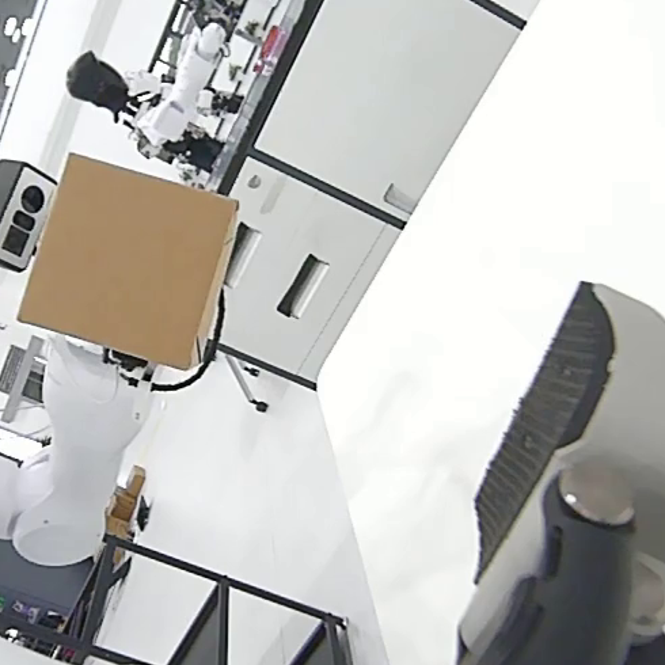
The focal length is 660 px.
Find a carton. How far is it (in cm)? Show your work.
Pixel: (125, 259)
Edge pixels: (43, 235), (219, 288)
Span in pixels = sqrt((219 - 43)**2 + (288 - 235)**2) = 184 px
True span ~ 8.4 cm
Depth = focal length * true span / span in pixels = 660 * 8.4 / 184 = 30.1 cm
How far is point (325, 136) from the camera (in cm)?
106.4
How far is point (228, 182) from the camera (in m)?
1.085
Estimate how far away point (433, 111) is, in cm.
106.4
